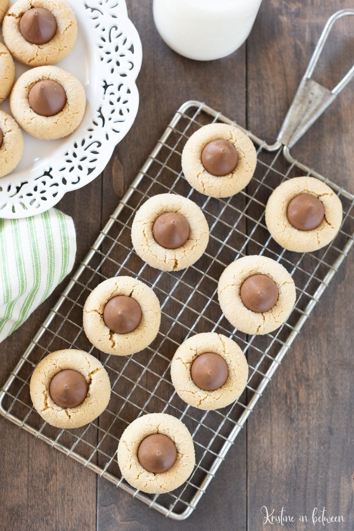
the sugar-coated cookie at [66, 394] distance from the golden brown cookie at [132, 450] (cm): 5
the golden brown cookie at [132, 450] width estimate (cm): 5
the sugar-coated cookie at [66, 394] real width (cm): 5
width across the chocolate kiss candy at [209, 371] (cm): 2
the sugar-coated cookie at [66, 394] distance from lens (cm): 42
